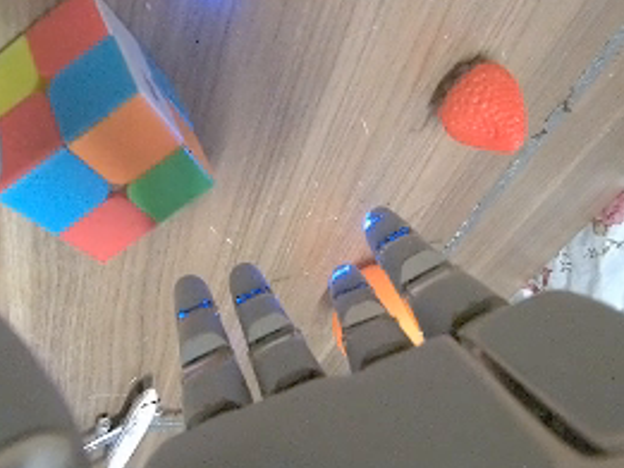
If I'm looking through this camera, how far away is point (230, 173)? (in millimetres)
263mm
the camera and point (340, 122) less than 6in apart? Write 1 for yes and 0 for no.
0
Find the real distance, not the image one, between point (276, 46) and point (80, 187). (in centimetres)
10.2cm
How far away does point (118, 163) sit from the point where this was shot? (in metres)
0.155m
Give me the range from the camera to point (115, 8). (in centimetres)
17.5cm
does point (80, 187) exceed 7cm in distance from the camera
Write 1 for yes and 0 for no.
1
